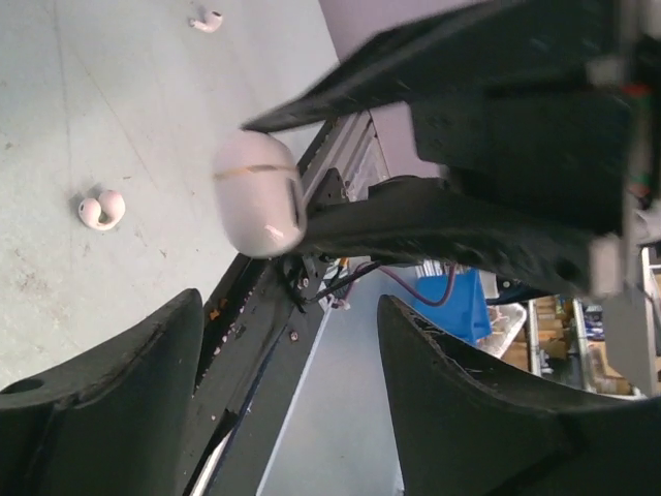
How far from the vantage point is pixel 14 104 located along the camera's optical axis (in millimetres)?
222

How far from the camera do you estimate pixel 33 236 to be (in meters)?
0.225

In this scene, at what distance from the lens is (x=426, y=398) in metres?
0.094

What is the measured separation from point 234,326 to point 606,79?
0.310 meters

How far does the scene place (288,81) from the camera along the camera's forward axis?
19.91 inches

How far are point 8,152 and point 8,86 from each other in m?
0.036

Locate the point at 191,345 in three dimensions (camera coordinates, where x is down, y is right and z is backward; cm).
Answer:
(3.0, -4.3, -13.3)

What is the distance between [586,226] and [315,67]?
0.497 metres

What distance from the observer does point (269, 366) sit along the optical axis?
1.330ft

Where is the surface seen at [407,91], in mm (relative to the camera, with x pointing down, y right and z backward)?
(-50, 24, -145)

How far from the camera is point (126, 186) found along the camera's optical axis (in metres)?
0.284

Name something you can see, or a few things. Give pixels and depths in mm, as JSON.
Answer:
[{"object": "earbuds", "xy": [101, 211], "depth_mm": 262}]

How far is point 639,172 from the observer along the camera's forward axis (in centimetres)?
13.6

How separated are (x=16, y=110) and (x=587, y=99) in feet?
0.847

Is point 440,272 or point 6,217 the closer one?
point 6,217

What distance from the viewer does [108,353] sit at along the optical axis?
88 millimetres

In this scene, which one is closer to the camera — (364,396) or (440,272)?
(364,396)

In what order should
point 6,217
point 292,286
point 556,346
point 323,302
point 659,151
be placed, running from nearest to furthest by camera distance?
point 659,151 → point 6,217 → point 292,286 → point 323,302 → point 556,346
